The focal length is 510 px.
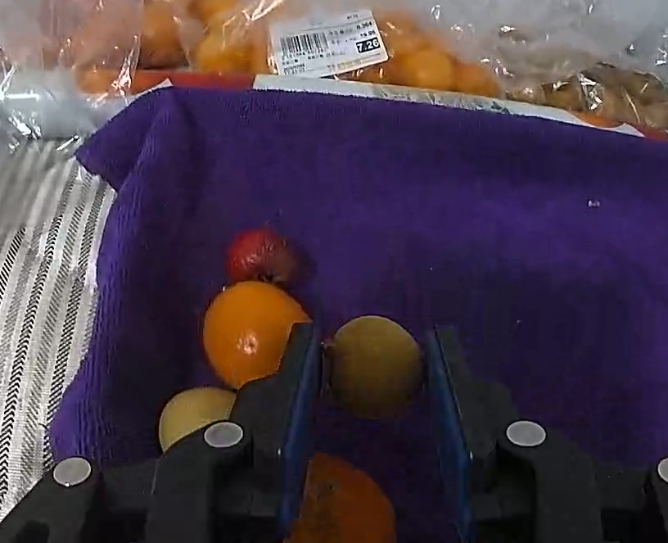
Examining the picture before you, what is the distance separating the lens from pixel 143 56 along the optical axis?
0.227 meters

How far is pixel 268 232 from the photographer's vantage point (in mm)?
161

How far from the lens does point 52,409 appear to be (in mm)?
136

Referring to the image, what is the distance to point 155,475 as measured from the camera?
7.3 centimetres

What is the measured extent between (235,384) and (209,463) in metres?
0.055

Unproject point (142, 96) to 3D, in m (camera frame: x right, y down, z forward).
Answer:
(-0.075, -0.065, 0.175)

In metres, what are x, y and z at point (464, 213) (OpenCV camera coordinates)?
(0.055, -0.024, 0.207)

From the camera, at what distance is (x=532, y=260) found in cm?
19.7

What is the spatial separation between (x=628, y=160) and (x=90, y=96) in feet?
0.846

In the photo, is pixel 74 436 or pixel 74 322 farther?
pixel 74 322

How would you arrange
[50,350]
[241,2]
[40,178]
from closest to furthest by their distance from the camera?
[50,350], [40,178], [241,2]

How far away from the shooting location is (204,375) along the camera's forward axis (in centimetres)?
14.4

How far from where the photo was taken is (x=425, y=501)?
13.1cm

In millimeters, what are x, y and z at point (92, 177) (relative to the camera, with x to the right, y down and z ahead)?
(-106, -38, 198)

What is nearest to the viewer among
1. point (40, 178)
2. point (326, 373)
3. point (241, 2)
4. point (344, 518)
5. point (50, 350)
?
point (344, 518)

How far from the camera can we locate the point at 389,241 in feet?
0.627

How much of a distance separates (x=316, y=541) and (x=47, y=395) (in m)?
0.097

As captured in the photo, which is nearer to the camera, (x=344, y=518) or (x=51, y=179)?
(x=344, y=518)

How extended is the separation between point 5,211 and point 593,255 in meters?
0.256

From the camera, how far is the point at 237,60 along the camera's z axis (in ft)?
0.768

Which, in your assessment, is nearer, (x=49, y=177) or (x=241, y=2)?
(x=49, y=177)

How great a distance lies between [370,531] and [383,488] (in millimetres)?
33

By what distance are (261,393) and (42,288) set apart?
0.114m
